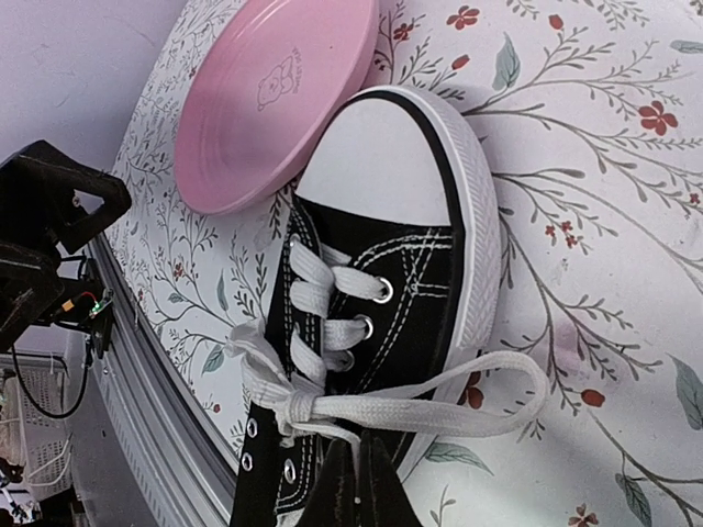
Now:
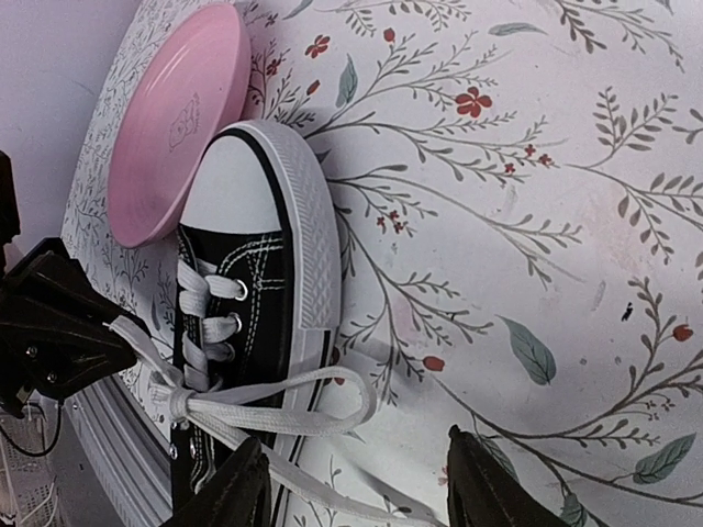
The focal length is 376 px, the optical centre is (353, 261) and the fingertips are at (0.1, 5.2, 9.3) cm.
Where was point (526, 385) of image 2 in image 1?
[682, 429]
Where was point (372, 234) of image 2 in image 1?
[539, 243]
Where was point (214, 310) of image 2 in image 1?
[337, 308]
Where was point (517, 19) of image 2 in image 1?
[698, 39]
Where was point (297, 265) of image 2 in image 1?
[466, 271]
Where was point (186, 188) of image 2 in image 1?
[297, 154]
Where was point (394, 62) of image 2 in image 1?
[565, 53]
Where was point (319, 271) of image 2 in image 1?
[487, 281]
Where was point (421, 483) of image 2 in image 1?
[548, 522]
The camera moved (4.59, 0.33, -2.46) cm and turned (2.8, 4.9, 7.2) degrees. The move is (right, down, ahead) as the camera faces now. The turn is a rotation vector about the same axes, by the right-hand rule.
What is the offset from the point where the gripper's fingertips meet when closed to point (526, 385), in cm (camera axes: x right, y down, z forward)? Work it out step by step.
In image 1: (682, 429)
Lens distortion: too large to triangulate
Depth by eye ≈ 10.8 cm
Right of the camera ≈ 5.6 cm
Down from the camera ≈ 4.0 cm
From the fingertips = (right, down, depth) - fingertips = (5.6, 4.0, 10.8) - (0.1, 5.2, 9.3) = (5.5, -1.2, 1.5) cm
Between the fingers? no
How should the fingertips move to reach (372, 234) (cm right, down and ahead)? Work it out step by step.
In image 1: (539, 243)
Lens distortion: too large to triangulate
Depth by eye ≈ 15.0 cm
Right of the camera = (x - centre x) · depth / focal length = (372 - 353) · 15.0 / 376 = 0.8 cm
Down from the camera = (y - centre y) · depth / focal length = (234 - 261) · 15.0 / 376 = -1.1 cm
From the fingertips = (right, down, depth) - fingertips = (0.8, -1.1, 15.0) - (0.1, 5.2, 9.3) = (0.7, -6.3, 5.7) cm
Between the fingers? no
